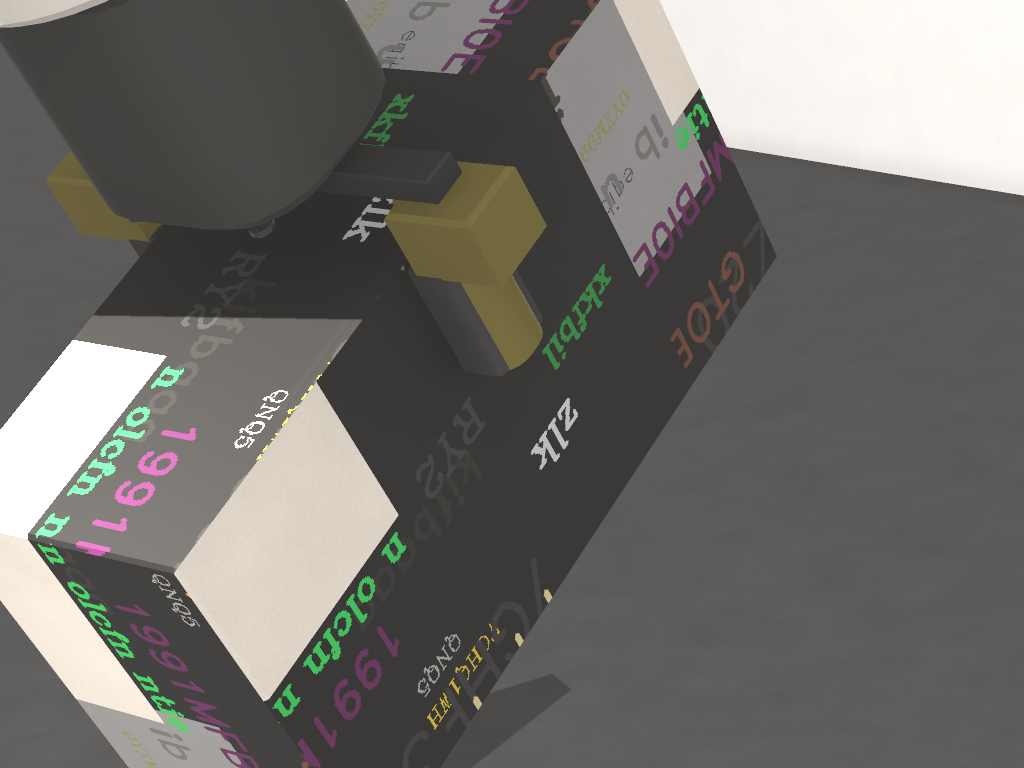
Of the surface at (668, 694) and the surface at (247, 715), the shallower in depth is the surface at (247, 715).
The camera is separated from the surface at (954, 291) by 3.41 m.
The surface at (845, 656) is at a depth of 2.53 m.
Measured from the camera, the surface at (847, 632) is 2.58 m away.
Relative to the camera, the surface at (346, 601) sits at a depth of 0.57 m.
Relative to the camera, the surface at (472, 515) sits at a depth of 0.59 m.
